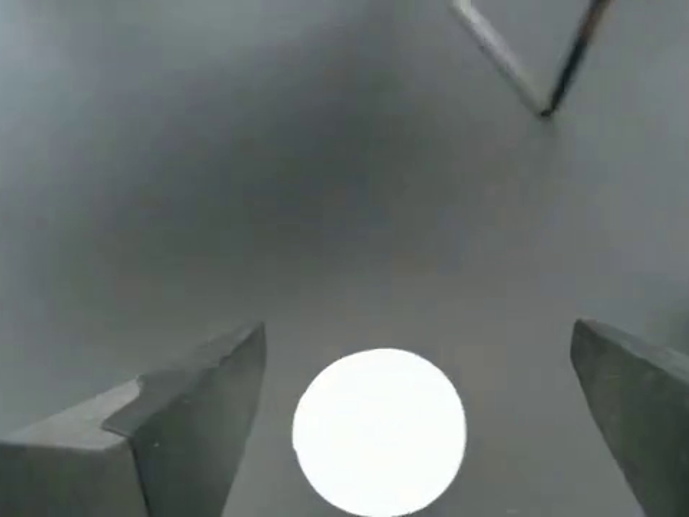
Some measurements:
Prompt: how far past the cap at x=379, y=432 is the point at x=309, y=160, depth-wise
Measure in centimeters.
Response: ~13.0 centimetres

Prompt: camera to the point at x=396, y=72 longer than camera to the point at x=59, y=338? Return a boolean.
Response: true

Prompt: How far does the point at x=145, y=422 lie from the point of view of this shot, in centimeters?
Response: ~6.4 centimetres

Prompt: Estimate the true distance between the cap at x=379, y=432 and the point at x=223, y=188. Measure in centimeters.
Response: ~16.8 centimetres

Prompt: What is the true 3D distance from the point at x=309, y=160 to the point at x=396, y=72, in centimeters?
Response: ~8.3 centimetres

